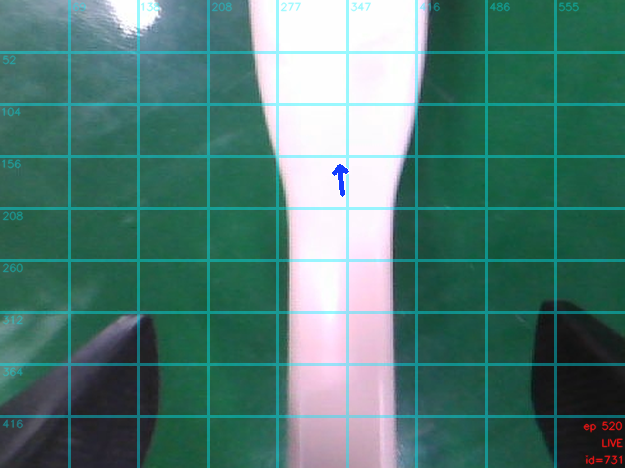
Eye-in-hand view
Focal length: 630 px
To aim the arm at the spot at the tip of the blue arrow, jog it 0 millimeters to the left and 27 millimeters up.
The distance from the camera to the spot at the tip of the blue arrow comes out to 142 millimeters.
